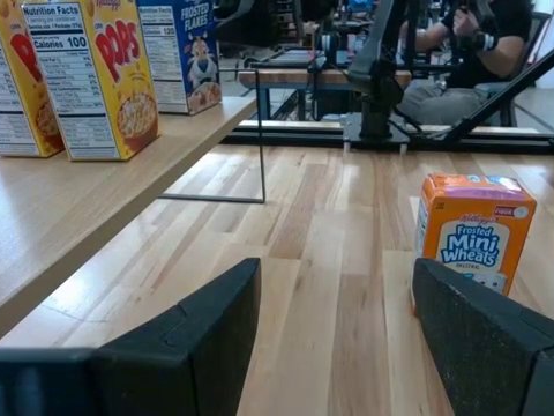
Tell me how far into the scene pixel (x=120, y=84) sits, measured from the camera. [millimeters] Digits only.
273
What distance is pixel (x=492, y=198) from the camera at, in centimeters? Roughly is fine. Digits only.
26
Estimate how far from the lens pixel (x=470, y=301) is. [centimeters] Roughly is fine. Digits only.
7
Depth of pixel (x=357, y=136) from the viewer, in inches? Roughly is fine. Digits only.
29
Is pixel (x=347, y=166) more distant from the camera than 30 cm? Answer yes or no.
yes
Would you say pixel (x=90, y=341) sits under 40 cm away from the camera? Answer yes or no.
yes
